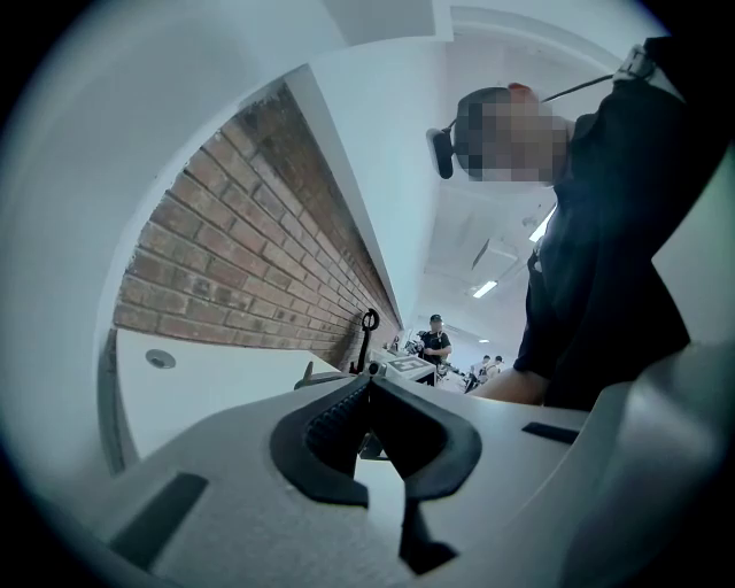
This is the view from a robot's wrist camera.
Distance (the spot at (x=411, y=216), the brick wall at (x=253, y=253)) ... 1.2 m
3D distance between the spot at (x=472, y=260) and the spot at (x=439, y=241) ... 0.8 m
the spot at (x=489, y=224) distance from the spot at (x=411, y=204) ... 1.9 m
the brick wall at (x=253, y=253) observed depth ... 0.4 m
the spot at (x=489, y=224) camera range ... 2.2 m
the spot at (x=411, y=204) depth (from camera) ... 1.2 m
